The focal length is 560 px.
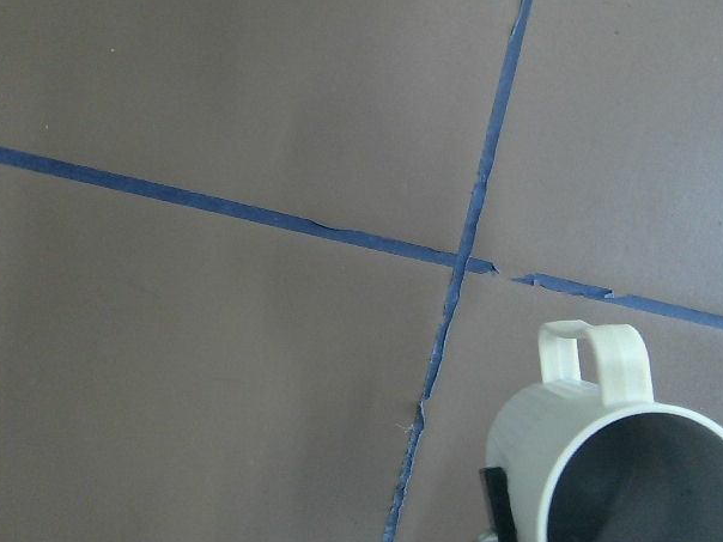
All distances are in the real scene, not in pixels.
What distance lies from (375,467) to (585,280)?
209mm

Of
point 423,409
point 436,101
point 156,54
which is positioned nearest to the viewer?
point 156,54

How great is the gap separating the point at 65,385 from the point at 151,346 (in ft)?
0.196

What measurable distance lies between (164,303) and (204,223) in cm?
5.9

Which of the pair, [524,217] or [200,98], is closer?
[200,98]

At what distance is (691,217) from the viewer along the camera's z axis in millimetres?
427

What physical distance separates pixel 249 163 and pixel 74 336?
159mm

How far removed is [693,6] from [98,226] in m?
0.446

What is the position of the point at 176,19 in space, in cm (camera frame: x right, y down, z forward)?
(-11.5, -15.6, 34.5)

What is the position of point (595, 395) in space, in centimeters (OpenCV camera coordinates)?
(8.4, 4.4, 19.8)

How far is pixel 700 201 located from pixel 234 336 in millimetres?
365

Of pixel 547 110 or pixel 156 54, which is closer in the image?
pixel 156 54

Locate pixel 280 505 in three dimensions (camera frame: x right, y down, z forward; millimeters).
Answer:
(-57, 167, 397)

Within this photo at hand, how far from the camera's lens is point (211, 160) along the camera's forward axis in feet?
1.180

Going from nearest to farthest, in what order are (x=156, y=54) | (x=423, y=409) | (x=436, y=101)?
1. (x=156, y=54)
2. (x=436, y=101)
3. (x=423, y=409)

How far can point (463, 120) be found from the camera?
385 mm

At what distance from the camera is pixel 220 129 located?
0.358 m

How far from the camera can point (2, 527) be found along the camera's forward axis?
0.367 metres

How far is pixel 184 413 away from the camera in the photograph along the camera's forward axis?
14.87 inches

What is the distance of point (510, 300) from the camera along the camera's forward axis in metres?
0.409

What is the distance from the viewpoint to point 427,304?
15.67 inches

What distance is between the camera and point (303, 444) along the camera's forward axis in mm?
395

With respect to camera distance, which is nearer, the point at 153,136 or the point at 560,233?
the point at 153,136
